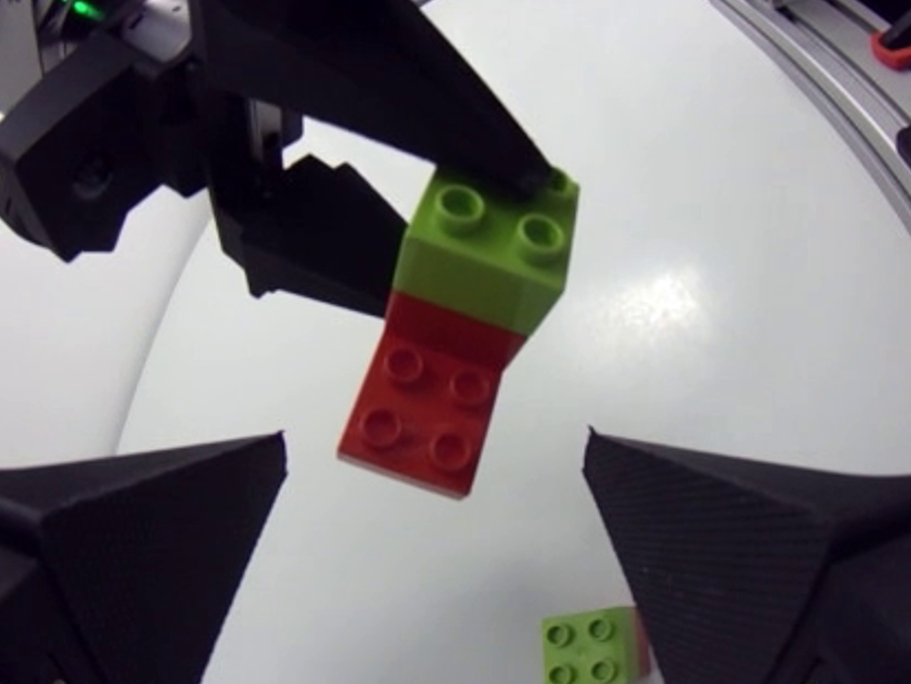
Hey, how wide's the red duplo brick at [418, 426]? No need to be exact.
3 cm.

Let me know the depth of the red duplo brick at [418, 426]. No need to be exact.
11 cm.

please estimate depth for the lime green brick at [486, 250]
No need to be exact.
9 cm.

